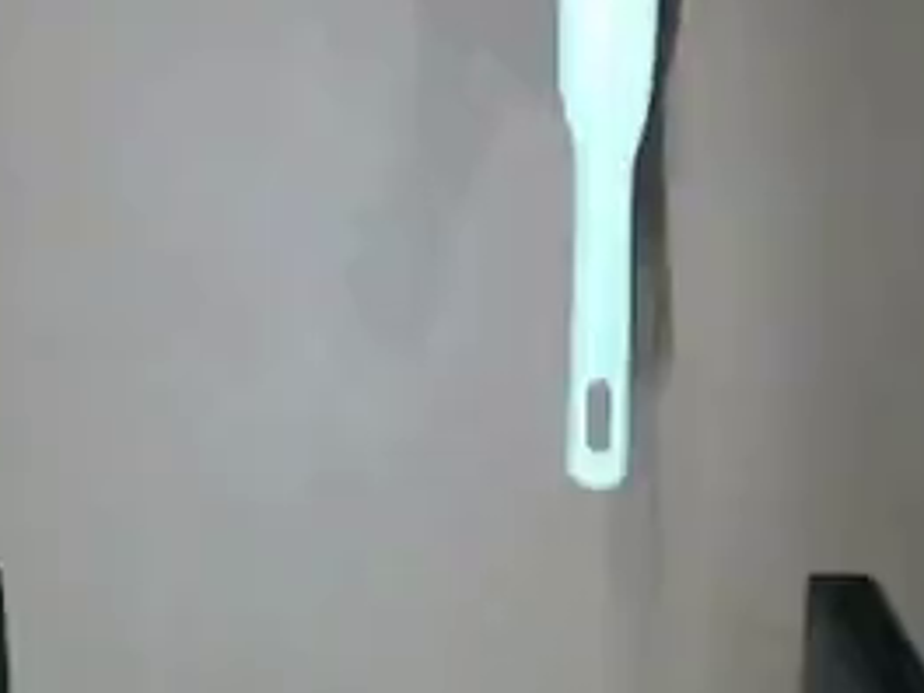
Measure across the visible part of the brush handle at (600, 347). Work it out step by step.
Real size: about 12.8 cm
Opposite edges: (596, 488), (606, 163)
Size in the image = sqrt((606 - 596)^2 + (488 - 163)^2) = 325 px
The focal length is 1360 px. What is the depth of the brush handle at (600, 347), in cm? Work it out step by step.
Depth = focal length * real size / size in the image = 1360 * 12.8 / 325 = 53.6 cm
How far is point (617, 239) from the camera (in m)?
0.548
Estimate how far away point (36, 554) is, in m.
0.648
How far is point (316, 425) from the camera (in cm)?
62.6
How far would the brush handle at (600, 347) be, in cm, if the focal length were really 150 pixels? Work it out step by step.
Depth = focal length * real size / size in the image = 150 * 12.8 / 325 = 5.9 cm
